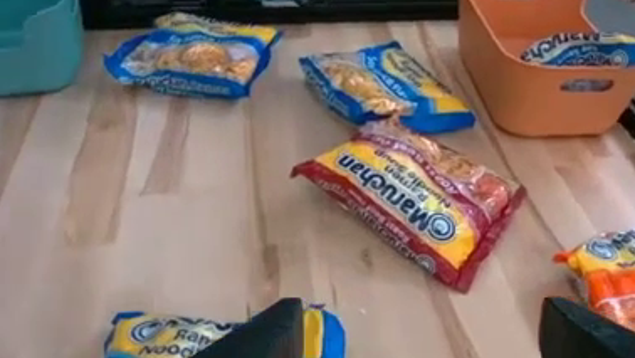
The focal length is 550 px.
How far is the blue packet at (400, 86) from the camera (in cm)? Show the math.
True size: about 14.1 cm
Opposite edges: (304, 72), (454, 94)
Size in the image = sqrt((454 - 304)^2 + (94 - 72)^2) = 152 px
Depth = focal length * true size / size in the image = 550 * 14.1 / 152 = 51.0 cm
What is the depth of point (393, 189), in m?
0.38
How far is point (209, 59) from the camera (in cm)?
50.0
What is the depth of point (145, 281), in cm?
35.6
